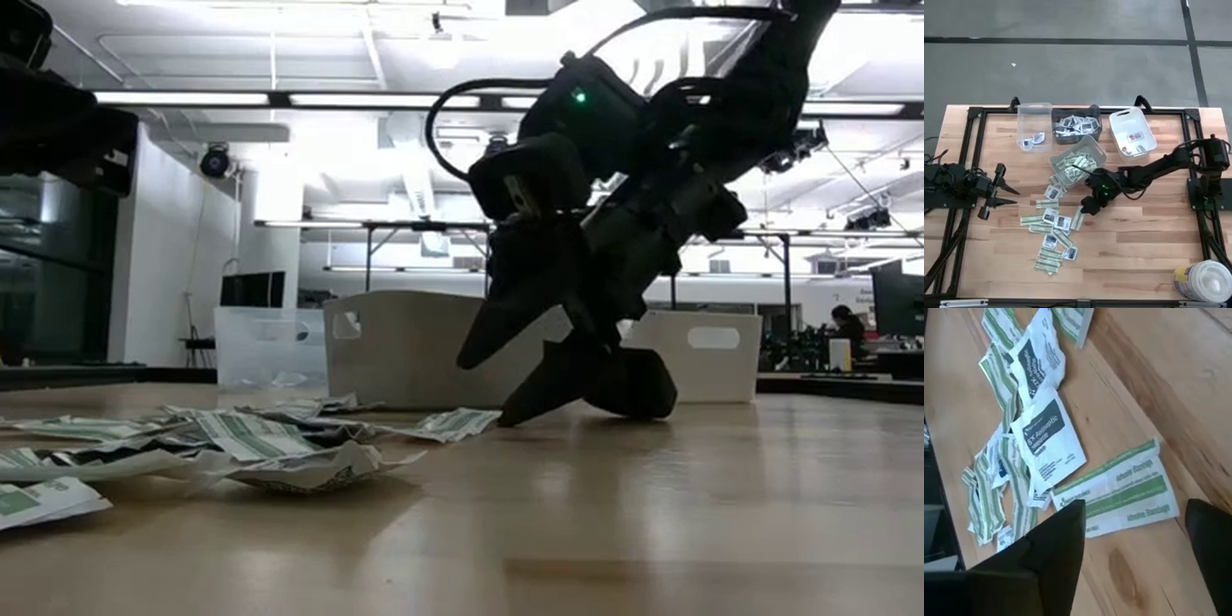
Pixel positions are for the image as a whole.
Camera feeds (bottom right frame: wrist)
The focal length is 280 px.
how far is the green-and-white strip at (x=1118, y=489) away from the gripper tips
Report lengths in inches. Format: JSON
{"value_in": 1.0}
